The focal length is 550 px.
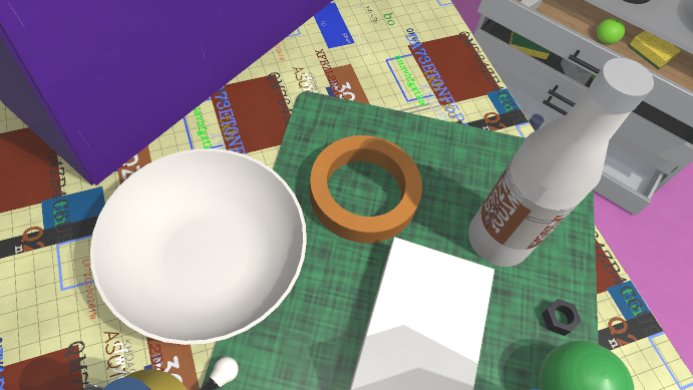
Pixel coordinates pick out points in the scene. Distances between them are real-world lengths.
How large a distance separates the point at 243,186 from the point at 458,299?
0.719 feet

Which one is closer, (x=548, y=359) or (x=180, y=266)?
(x=548, y=359)

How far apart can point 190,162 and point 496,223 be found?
0.281 m

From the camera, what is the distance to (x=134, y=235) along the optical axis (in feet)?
1.597

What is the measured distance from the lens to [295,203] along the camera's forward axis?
1.597 feet

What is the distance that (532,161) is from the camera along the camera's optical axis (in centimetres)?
40.8

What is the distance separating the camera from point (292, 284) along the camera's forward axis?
1.477 feet

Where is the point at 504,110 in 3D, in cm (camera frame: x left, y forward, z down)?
(-17.6, 62.1, -9.4)

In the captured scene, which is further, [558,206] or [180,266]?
[180,266]

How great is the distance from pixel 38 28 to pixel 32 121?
17.3 cm

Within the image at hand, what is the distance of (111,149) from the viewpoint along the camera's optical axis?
511 mm

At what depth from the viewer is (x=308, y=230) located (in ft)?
1.717

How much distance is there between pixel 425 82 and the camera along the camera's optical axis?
630 mm

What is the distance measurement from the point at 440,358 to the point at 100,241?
29.8 cm

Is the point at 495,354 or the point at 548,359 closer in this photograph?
the point at 548,359

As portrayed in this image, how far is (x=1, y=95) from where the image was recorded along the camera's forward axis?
0.532 m

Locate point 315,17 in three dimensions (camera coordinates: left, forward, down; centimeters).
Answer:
(3.8, 66.6, -21.8)
